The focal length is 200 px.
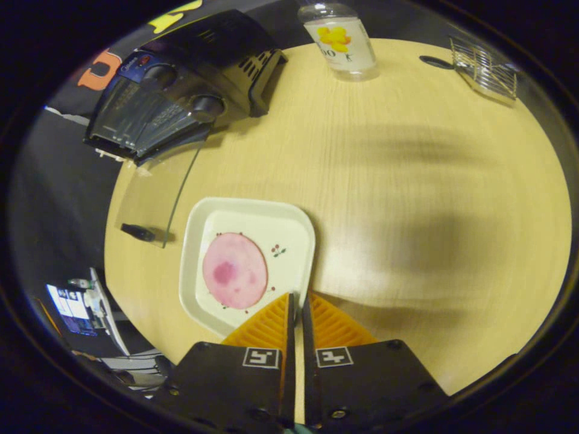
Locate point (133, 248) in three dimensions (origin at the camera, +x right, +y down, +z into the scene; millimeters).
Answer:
(-332, 73, 310)

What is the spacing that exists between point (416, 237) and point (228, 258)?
0.167 m

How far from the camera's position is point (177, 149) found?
0.293 metres

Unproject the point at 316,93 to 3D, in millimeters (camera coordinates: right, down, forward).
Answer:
(33, -177, 197)

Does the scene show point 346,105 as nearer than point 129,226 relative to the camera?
Yes

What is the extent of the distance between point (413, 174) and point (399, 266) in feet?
0.273

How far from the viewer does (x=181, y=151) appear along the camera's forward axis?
28.8 centimetres

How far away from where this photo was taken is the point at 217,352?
61mm

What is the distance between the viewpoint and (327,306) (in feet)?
0.391

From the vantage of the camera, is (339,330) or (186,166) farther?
(186,166)

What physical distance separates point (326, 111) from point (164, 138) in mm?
268

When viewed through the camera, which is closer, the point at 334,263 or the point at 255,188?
the point at 334,263

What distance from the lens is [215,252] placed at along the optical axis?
0.626 feet

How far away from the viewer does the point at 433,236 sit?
0.115 m

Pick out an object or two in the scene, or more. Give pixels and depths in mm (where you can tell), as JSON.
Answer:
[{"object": "plate", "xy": [295, 229], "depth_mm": 162}, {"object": "food", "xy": [234, 270], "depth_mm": 176}, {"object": "electric oven", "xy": [173, 90]}, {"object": "counter", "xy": [421, 199], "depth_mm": 125}]

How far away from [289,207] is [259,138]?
120 millimetres

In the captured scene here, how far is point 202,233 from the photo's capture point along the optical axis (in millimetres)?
205

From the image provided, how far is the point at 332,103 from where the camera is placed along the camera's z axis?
0.597 ft
